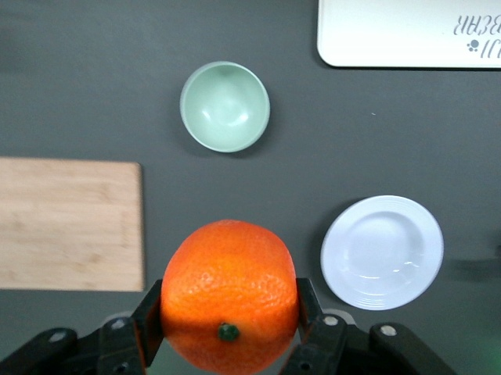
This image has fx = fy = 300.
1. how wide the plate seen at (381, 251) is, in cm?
Somewhere near 23.0 cm.
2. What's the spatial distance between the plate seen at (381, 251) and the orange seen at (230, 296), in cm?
Just about 52.2 cm.
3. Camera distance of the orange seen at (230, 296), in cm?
It's roughly 11.9 cm from the lens.
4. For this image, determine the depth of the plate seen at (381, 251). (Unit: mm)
Its depth is about 570 mm.
